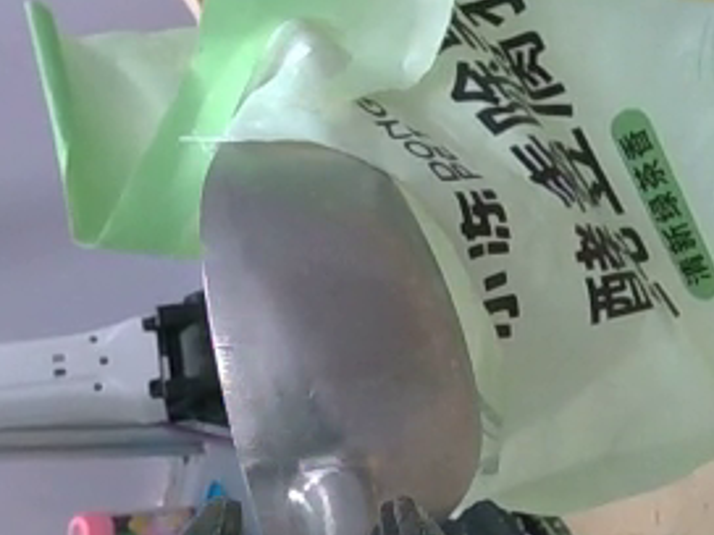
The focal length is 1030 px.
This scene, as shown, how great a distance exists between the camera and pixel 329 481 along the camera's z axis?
0.492ft

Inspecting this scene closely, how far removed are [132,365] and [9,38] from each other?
1.122ft

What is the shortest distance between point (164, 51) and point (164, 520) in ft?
2.672

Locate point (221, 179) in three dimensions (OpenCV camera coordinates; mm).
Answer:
(-24, -15, 182)

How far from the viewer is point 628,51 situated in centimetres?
29.4

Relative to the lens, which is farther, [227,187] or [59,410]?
[59,410]

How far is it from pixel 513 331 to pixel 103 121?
16.0 centimetres

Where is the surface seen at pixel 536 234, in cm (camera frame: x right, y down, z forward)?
(4.0, -0.7, 23.7)

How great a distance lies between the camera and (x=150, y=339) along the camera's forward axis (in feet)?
2.298

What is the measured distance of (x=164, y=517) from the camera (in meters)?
1.086

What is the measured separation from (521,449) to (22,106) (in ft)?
2.526

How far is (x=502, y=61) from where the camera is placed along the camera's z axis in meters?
0.285

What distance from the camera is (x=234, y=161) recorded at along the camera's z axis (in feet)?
0.614

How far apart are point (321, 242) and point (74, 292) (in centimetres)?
86.6

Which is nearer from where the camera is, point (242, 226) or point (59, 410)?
point (242, 226)

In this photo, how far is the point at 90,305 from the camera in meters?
1.013

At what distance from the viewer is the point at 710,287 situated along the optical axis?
0.285 metres

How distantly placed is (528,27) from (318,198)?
0.136 metres

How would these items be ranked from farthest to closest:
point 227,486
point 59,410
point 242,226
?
1. point 227,486
2. point 59,410
3. point 242,226

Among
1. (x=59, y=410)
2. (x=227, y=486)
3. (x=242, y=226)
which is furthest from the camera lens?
(x=227, y=486)

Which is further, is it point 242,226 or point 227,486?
point 227,486

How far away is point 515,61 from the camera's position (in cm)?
29.1

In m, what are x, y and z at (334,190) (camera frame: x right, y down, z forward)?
(-0.004, -0.013, 0.185)
